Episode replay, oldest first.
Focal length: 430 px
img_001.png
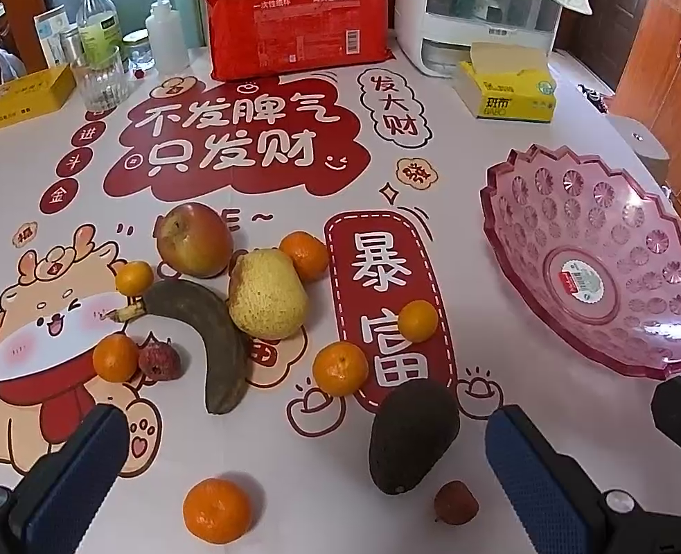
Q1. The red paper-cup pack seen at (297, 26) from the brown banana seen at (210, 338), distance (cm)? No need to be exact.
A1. 49 cm.

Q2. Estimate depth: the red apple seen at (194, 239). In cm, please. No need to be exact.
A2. 34 cm.

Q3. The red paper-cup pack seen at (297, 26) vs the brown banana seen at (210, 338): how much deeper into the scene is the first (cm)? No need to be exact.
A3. 24 cm.

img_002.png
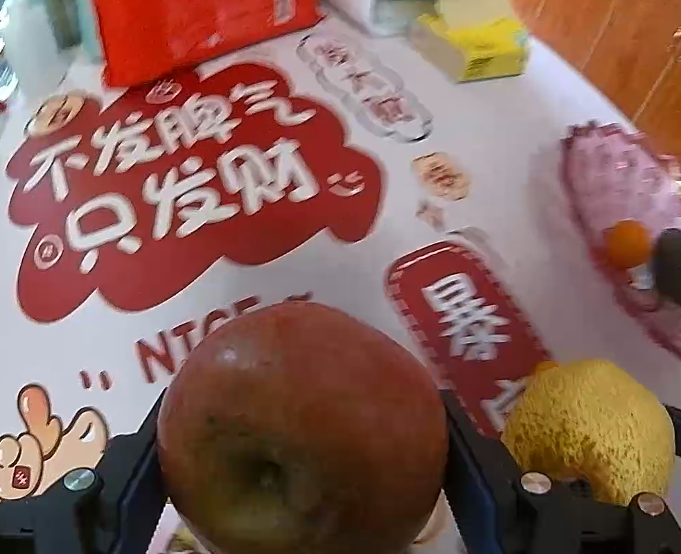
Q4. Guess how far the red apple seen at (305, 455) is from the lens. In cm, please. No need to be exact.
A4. 7 cm.

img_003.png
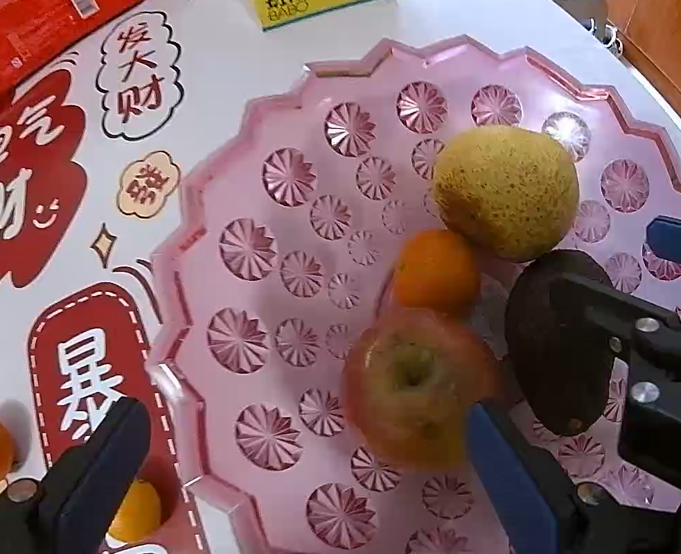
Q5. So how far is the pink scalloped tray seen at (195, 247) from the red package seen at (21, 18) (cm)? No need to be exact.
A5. 40 cm.

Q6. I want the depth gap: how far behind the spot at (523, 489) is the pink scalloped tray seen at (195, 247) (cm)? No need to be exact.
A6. 9 cm.

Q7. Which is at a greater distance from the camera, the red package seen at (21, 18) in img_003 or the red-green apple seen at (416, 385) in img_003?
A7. The red package.

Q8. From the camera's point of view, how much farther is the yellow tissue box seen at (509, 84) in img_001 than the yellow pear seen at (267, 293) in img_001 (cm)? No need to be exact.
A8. 24 cm.

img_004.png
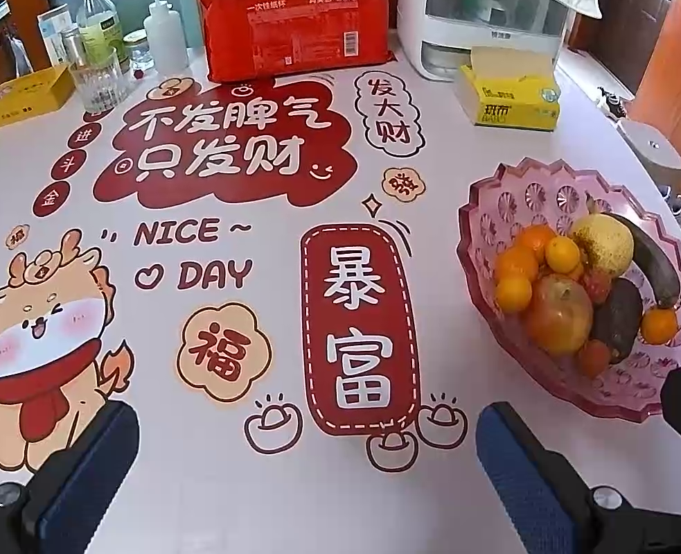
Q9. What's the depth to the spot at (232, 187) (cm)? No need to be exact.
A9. 46 cm.

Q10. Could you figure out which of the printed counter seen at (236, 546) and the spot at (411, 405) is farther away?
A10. The spot at (411, 405).

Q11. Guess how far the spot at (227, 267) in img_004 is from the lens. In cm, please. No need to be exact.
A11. 40 cm.

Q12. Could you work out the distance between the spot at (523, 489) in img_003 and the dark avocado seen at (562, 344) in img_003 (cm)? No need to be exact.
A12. 9 cm.

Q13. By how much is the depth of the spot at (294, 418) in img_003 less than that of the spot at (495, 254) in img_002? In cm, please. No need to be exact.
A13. 17 cm.

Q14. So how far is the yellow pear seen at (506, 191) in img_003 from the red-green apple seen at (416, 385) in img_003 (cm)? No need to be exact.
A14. 8 cm.

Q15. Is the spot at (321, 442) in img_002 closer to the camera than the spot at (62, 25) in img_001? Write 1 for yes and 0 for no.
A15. 1

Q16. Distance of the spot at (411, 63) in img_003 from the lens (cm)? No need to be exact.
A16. 21 cm.

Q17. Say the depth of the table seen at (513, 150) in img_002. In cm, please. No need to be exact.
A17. 42 cm.

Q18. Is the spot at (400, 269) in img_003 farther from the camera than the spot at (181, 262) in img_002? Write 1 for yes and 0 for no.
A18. 0

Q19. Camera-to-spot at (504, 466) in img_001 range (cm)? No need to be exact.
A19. 10 cm.

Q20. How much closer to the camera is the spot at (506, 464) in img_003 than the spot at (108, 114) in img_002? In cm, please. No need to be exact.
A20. 28 cm.

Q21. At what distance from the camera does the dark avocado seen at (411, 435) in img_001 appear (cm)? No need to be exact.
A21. 26 cm.

